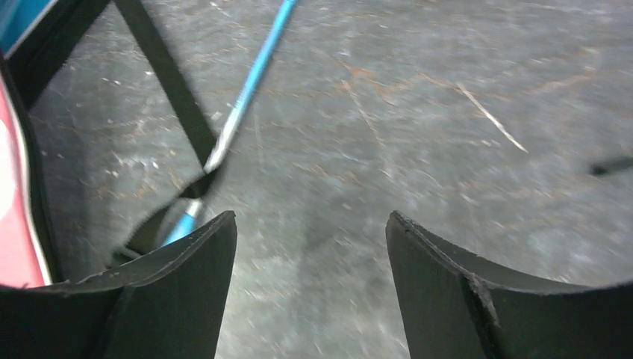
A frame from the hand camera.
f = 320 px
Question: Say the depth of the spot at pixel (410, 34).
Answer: 258mm

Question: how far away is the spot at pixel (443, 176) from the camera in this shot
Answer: 236mm

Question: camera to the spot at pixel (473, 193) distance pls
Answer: 233mm

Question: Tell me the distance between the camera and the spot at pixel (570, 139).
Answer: 239mm

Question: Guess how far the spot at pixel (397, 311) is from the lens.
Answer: 220mm

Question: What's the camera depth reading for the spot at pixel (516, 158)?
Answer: 237mm

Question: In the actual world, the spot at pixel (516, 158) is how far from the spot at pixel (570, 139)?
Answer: 44mm

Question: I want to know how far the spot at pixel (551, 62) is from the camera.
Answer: 251mm

